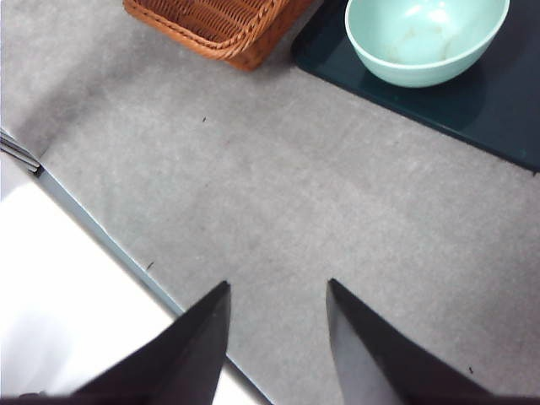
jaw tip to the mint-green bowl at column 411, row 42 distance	31.1 centimeters
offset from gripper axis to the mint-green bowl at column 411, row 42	12.3 centimeters to the right, 8.1 centimeters up
